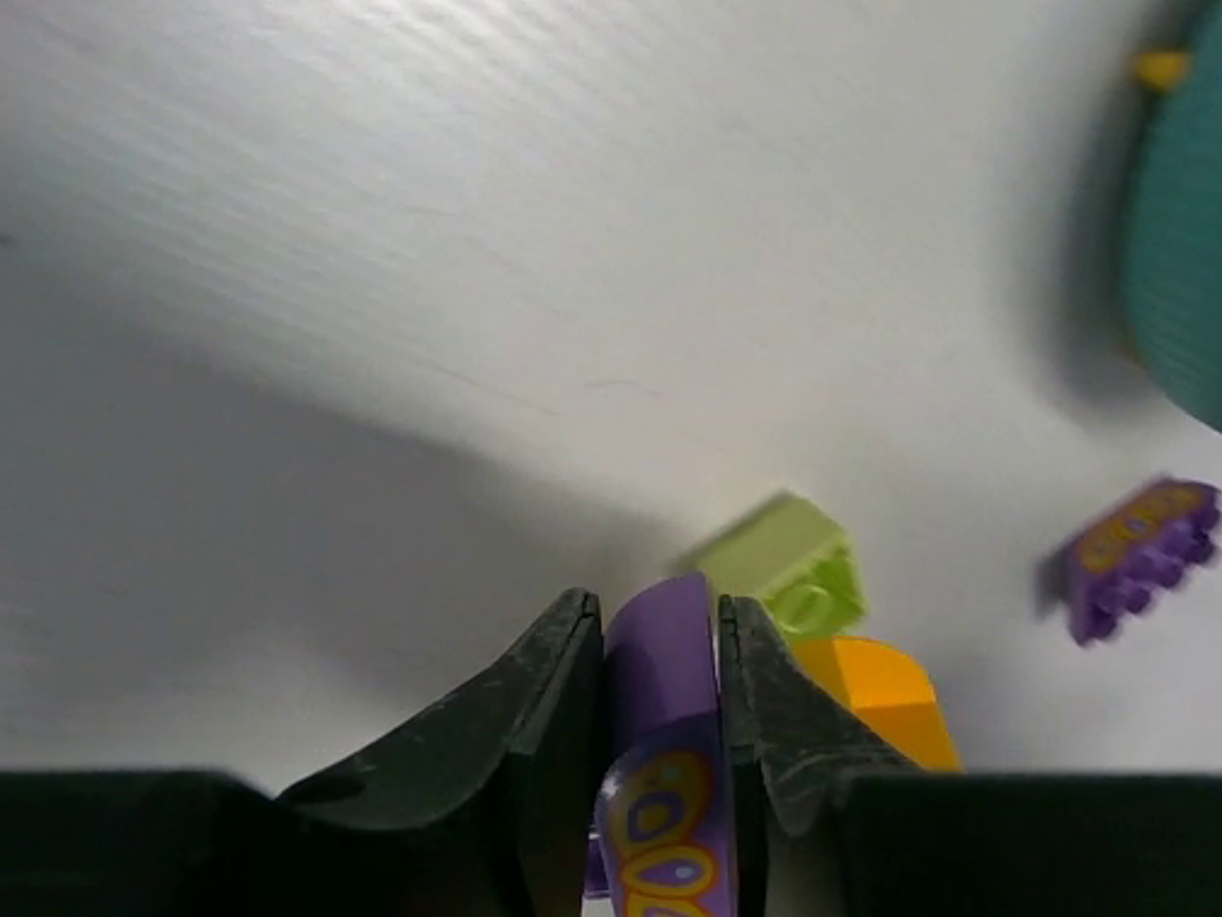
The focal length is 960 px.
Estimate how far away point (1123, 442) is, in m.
0.30
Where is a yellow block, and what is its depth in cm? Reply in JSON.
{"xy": [874, 680], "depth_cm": 16.0}
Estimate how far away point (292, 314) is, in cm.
15.4
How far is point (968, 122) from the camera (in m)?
0.21
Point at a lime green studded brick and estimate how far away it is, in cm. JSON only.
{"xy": [789, 559], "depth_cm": 21.8}
